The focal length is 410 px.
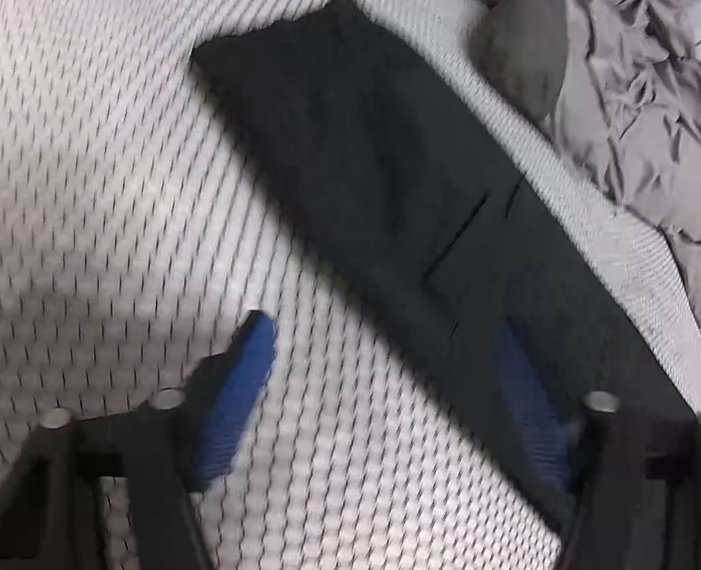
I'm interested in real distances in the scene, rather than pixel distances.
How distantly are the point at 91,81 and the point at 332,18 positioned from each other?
166 millimetres

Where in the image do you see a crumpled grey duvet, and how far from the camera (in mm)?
(649, 112), 444 mm

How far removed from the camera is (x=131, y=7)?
189mm

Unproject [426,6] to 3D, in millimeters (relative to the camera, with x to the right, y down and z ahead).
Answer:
(79, -300, 366)

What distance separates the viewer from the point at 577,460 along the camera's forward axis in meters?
0.067

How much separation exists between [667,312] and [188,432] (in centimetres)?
57.0

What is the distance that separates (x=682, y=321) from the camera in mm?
449

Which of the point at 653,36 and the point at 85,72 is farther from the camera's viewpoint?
the point at 653,36

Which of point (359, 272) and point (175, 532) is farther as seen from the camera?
point (359, 272)

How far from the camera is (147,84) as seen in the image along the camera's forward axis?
190 millimetres

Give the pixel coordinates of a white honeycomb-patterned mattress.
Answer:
(28, 166)

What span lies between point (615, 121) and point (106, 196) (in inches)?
20.42

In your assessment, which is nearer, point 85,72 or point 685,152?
point 85,72

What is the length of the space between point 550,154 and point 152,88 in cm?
37.2

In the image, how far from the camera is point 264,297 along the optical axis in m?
0.192

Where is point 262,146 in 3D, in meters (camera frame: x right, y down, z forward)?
(-0.046, -0.070, 0.199)

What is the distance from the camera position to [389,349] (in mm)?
216

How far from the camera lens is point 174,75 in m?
0.199

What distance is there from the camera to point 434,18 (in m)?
0.364
